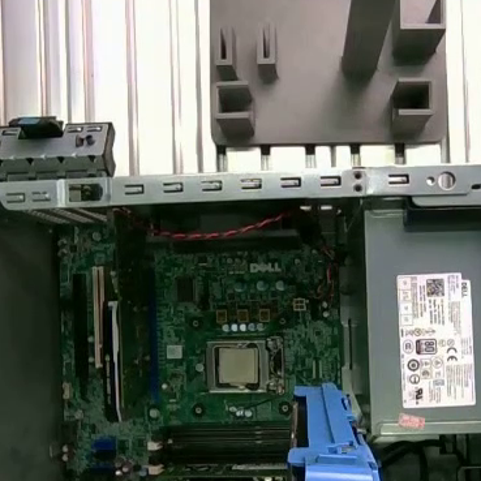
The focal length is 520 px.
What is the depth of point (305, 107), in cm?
44.9
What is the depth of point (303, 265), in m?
0.440
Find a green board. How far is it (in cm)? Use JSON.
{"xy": [236, 310], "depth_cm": 44.0}
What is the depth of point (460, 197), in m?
0.285
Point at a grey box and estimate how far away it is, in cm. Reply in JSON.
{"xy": [391, 244], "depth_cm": 29.9}
